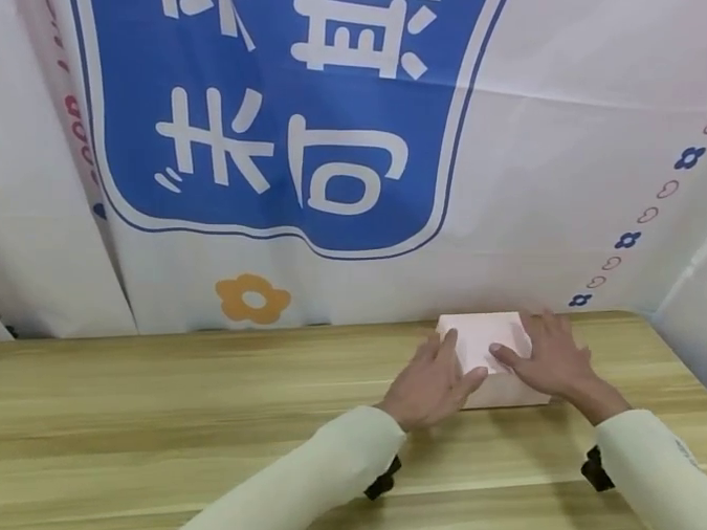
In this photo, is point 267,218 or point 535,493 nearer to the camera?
point 535,493

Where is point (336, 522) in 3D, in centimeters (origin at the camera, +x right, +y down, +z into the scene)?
(-1.7, 28.9, 49.2)

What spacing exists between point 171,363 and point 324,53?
47.0cm

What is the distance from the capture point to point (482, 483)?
53.2cm

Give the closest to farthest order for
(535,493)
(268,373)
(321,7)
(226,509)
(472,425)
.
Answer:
(226,509), (321,7), (535,493), (472,425), (268,373)

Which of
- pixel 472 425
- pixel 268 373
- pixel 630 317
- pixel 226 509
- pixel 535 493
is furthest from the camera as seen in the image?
pixel 630 317

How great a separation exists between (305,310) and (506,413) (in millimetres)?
308

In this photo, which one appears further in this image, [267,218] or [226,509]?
[267,218]

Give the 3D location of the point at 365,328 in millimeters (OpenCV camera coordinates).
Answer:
(18, 104, 740)

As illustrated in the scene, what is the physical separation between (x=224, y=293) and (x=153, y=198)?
17.1 cm

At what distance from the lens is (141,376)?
65.2 centimetres

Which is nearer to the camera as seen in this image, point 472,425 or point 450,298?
point 472,425

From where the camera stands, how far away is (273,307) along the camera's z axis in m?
0.711

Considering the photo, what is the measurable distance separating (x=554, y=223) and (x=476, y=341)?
0.191 metres

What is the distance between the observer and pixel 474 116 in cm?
52.6

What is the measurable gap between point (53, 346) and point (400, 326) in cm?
49.8

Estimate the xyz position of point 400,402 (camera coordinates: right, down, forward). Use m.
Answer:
(0.047, 0.153, 0.495)

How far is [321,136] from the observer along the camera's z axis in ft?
1.690

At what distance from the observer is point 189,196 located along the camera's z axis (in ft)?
1.959

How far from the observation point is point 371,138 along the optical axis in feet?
1.721

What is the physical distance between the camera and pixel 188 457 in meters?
0.552

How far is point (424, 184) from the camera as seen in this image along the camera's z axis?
0.565 m

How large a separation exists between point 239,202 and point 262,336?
0.232 meters
